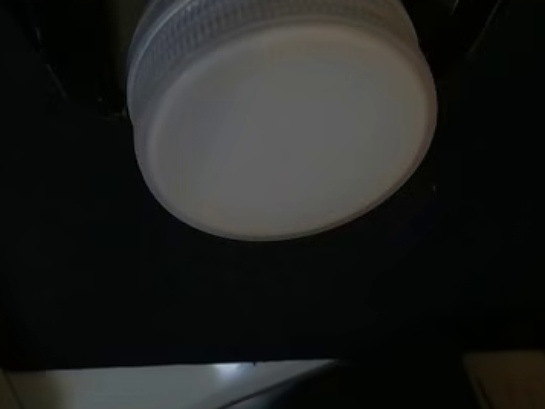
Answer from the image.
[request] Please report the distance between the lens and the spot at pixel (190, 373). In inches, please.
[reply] ~25.8 inches.
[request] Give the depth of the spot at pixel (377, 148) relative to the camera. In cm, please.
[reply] ~7.0 centimeters.
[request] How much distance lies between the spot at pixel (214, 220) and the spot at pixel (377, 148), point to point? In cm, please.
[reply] ~2.1 centimeters.
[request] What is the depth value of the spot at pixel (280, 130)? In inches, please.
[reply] ~2.6 inches.
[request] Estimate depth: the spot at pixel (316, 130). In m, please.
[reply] ~0.068 meters.
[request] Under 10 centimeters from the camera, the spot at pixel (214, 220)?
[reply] Yes.
